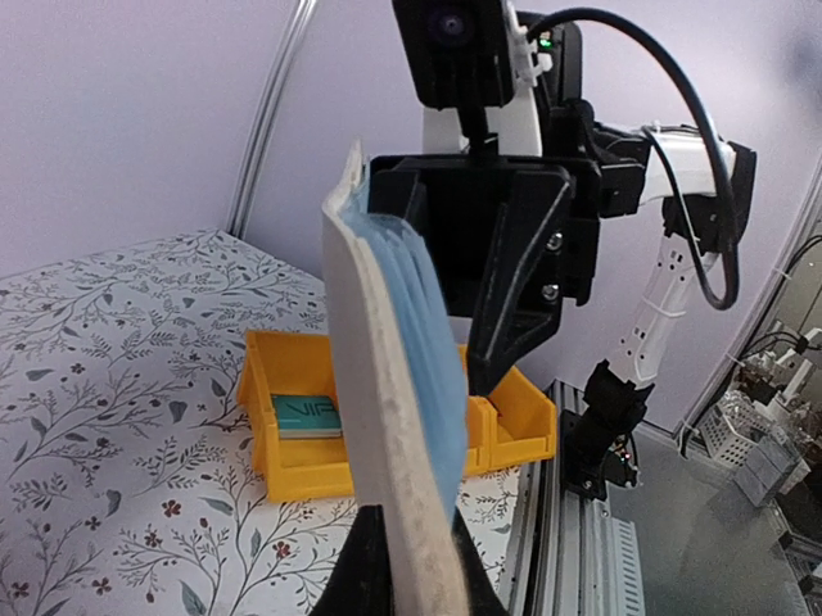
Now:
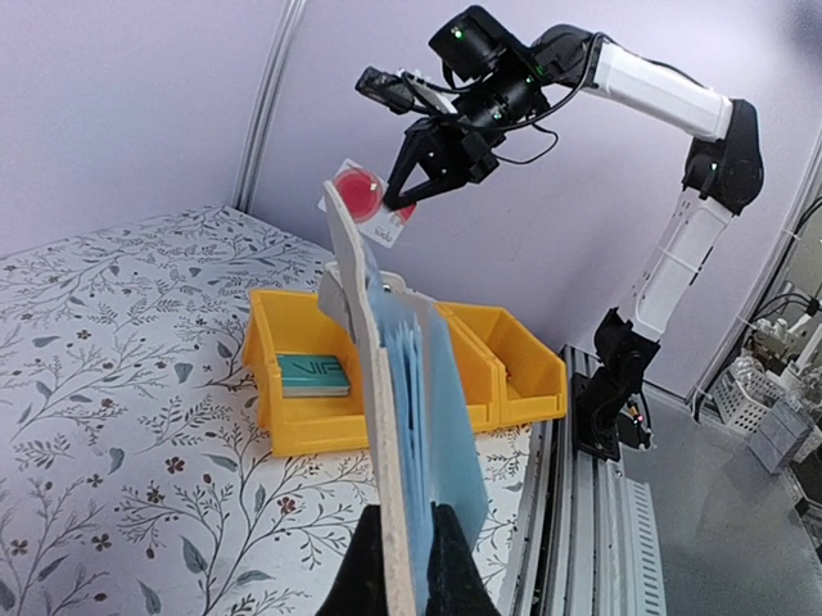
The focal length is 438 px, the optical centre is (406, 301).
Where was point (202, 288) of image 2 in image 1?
[195, 320]
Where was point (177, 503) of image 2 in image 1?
[175, 547]
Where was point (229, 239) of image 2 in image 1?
[222, 267]
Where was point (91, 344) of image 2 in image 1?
[86, 379]
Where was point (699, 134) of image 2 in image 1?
moved
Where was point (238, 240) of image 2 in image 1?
[231, 268]
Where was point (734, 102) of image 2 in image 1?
[735, 148]
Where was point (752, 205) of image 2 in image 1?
[744, 245]
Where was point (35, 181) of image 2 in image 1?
[29, 204]
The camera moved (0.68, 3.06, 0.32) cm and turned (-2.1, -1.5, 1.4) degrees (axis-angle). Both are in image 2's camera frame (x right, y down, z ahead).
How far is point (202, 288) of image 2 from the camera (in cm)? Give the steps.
In image 1: (195, 320)
Lens distortion: too large to triangulate
Estimated depth ≈ 54.5 cm
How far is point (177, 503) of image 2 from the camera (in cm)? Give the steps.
In image 1: (175, 547)
Lens distortion: too large to triangulate
Estimated depth ≈ 27.1 cm
